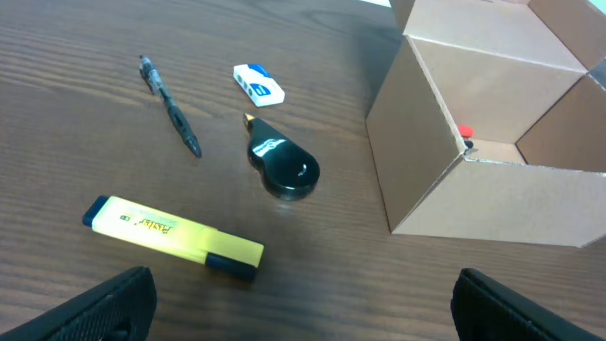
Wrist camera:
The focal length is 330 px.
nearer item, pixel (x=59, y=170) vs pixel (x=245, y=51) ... Pixel (x=59, y=170)
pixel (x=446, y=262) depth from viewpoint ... 0.26 metres
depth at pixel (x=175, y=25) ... 0.38 metres
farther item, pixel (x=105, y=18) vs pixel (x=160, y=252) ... Pixel (x=105, y=18)
